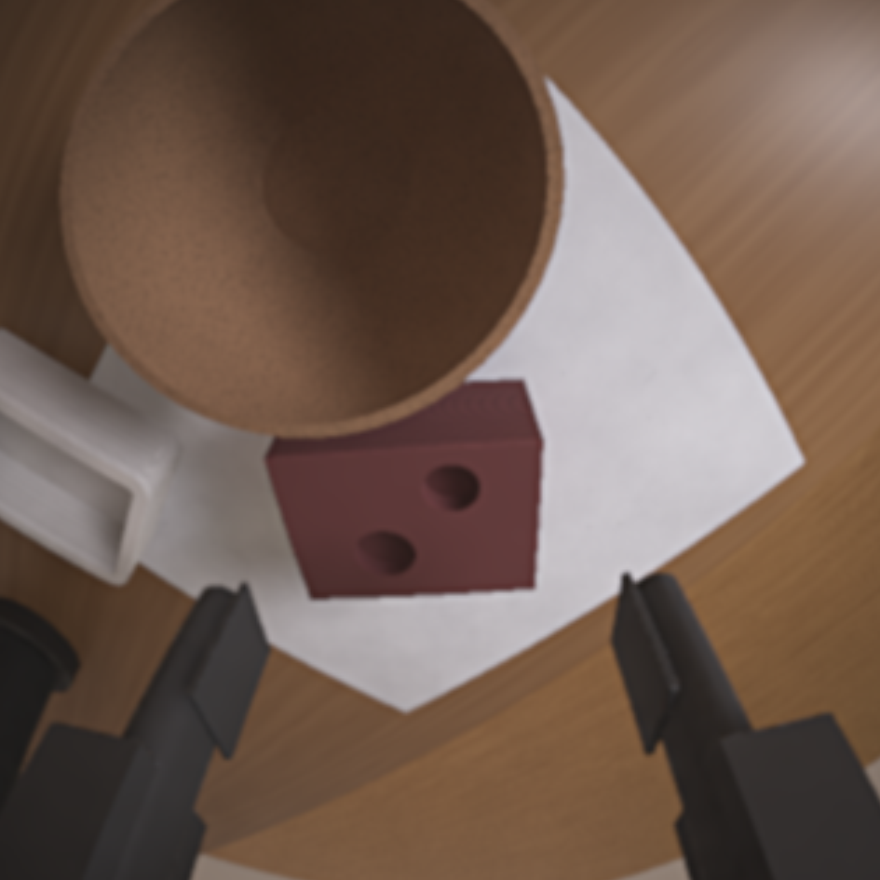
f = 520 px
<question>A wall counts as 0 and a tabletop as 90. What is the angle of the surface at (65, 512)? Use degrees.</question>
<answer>1°.</answer>
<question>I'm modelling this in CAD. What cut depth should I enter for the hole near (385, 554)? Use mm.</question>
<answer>7 mm.</answer>
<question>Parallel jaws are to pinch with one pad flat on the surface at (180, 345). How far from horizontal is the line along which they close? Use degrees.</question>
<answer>11°.</answer>
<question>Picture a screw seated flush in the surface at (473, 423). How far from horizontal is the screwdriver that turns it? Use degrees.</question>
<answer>0°.</answer>
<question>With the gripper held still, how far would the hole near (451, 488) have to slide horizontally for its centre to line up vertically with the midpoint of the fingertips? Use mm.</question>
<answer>7 mm.</answer>
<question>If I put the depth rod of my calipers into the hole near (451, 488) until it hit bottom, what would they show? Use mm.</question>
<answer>8 mm.</answer>
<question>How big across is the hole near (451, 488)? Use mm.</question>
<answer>18 mm.</answer>
